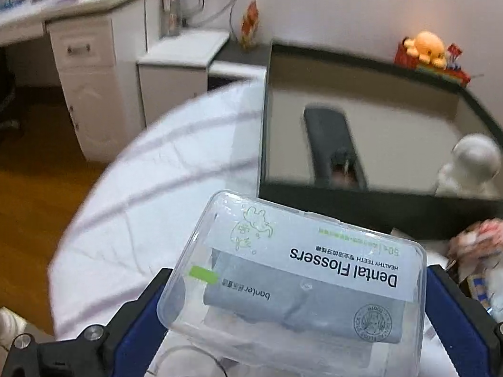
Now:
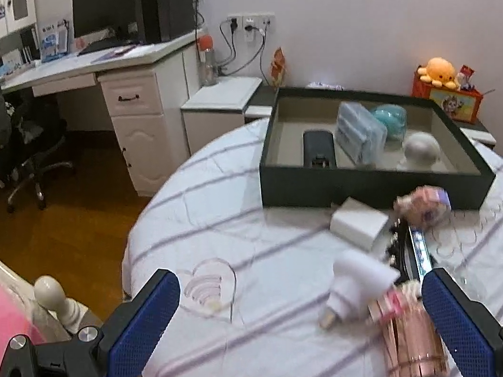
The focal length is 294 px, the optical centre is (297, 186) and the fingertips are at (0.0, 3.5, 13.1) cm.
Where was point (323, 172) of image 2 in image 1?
[360, 194]
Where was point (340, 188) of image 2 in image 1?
[381, 215]
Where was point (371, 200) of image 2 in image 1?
[419, 232]
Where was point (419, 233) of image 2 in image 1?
[481, 284]
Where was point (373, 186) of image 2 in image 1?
[421, 213]
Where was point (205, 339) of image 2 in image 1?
out of view
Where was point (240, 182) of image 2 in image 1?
[216, 188]
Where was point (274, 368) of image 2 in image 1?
out of view
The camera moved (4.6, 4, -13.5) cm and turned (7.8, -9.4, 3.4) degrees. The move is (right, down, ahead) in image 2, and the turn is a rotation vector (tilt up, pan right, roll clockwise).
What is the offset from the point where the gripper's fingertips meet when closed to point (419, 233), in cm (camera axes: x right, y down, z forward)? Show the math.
Same point in image 1: (481, 284)
Lens distortion: too large to triangulate
Depth: about 27.8 cm
Right of the camera: about 12.4 cm
Down from the camera: about 4.8 cm
Offset = (right, down, depth) - fingertips = (12.4, 4.8, 27.8) - (0.0, 3.5, 13.1) = (12.4, 1.3, 14.7) cm
Would the fingertips close on that exact spot? no
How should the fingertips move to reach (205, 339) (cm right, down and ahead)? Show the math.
Same point in image 1: out of view, so can't triangulate
Depth: about 20.3 cm
Right of the camera: about -7.4 cm
Down from the camera: about 12.1 cm
Offset = (right, down, depth) - fingertips = (-7.4, 12.1, 20.3) - (0.0, 3.5, 13.1) = (-7.4, 8.6, 7.2) cm
Would the fingertips close on that exact spot? no
